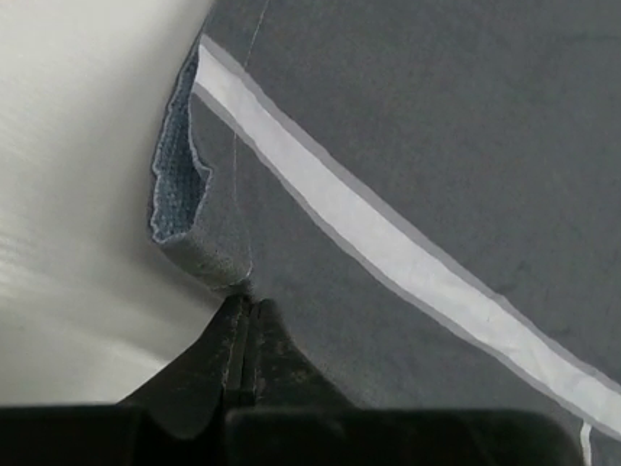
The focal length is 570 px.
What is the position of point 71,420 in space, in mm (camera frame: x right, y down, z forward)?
(-14, 11, 33)

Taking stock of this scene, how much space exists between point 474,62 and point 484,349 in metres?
0.154

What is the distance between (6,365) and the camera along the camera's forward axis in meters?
0.168

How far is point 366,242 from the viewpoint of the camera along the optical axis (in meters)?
0.255

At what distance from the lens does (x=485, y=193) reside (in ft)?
1.005

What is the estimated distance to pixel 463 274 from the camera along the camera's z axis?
28.9 cm

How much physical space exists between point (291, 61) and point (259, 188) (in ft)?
0.205

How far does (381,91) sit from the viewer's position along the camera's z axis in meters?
0.274

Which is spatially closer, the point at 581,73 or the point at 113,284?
the point at 113,284

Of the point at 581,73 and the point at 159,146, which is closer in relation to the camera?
the point at 159,146

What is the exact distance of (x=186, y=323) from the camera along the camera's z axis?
0.203 metres

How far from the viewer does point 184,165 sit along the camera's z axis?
0.683 ft

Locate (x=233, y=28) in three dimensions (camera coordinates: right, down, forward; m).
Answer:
(-0.032, -0.084, 0.232)

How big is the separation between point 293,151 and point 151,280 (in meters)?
0.084

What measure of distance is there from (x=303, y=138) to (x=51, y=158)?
0.106 m

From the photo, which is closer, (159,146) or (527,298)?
(159,146)

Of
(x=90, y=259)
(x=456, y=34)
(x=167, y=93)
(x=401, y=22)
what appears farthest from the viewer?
(x=456, y=34)

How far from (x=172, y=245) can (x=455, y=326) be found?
0.489ft

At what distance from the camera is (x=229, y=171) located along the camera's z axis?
21.7 centimetres

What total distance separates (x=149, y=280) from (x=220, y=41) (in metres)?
0.101

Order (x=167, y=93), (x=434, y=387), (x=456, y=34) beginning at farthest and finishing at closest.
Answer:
(x=456, y=34) → (x=434, y=387) → (x=167, y=93)

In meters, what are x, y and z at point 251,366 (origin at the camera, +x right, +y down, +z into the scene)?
(-0.010, 0.023, 0.097)

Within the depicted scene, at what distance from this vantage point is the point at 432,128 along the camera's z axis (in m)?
0.290
